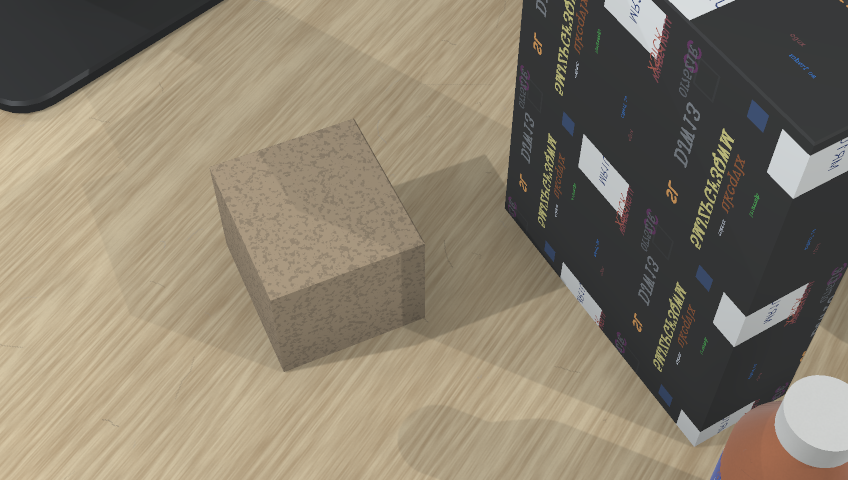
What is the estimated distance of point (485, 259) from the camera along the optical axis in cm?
61.9

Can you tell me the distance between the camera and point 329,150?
57.9cm

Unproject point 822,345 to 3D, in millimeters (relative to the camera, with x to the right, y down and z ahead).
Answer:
(195, 52, 588)

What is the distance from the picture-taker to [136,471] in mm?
548

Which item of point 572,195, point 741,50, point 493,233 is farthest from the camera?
point 493,233

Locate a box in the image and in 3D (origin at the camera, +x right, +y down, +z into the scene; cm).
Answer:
(321, 243), at (-4.7, 0.2, 54.6)

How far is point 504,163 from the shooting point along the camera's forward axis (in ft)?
2.16

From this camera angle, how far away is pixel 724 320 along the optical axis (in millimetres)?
481

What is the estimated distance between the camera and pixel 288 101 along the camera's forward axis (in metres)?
0.69

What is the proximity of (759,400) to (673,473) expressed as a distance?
0.175 feet

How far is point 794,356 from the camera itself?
536mm

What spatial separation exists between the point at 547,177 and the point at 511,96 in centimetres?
12.5

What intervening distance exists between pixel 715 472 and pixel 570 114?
0.536ft

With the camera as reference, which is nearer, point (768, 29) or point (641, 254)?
point (768, 29)

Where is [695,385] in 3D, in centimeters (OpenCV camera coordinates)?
(11.9, 6.4, 52.8)

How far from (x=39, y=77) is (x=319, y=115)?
6.34 inches

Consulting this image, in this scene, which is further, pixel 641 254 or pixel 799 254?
pixel 641 254

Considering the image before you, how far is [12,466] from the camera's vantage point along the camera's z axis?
1.804 feet
